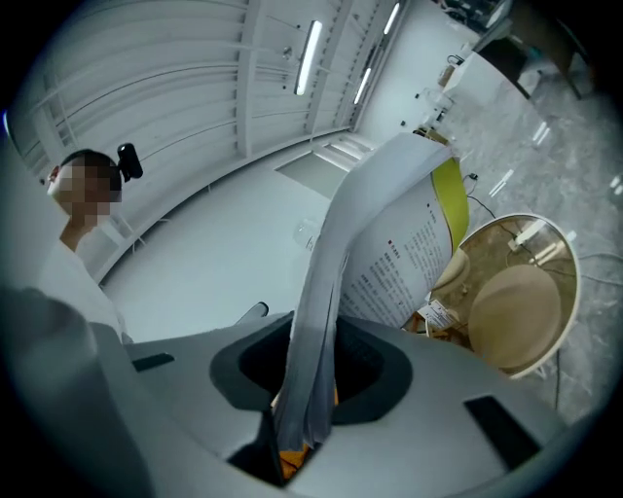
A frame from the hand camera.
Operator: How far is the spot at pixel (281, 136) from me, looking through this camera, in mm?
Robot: Around 2722 millimeters
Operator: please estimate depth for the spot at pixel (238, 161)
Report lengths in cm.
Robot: Around 194 centimeters
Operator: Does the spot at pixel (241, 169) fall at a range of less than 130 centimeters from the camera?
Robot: No
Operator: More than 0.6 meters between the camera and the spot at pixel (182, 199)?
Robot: Yes
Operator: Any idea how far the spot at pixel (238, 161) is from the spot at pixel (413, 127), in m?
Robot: Around 5.74 meters
